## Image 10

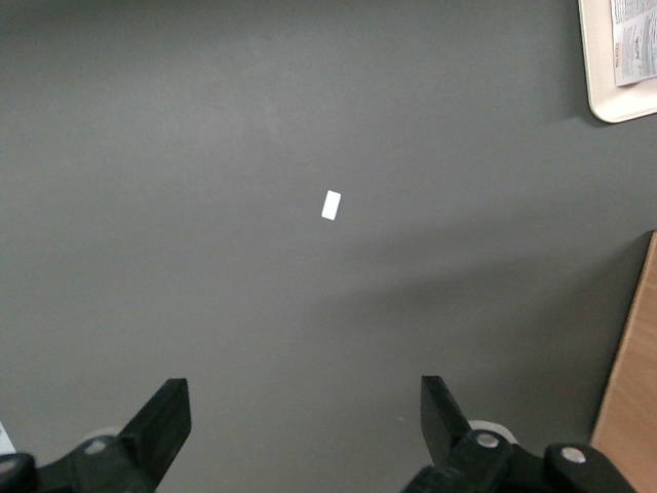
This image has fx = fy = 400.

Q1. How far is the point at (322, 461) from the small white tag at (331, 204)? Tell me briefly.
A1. ~423 millimetres

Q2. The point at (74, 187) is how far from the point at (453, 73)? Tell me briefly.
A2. I get 533 millimetres.

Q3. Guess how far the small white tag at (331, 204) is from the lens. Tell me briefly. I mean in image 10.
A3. It's roughly 550 millimetres from the lens.

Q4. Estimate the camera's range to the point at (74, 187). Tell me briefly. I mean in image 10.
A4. It's 550 millimetres away.

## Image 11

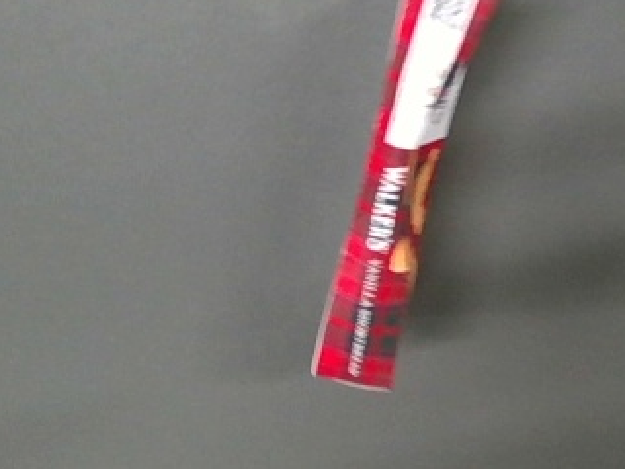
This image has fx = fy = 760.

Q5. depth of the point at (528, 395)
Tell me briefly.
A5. I'd estimate 486 millimetres.

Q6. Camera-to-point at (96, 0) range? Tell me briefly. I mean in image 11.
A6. That's 450 millimetres.

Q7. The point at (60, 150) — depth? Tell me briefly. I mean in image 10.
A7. Depth: 538 millimetres.

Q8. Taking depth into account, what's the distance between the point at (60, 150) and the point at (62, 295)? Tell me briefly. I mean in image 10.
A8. Roughly 211 millimetres.

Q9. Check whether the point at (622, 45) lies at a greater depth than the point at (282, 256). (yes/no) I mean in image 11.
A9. no

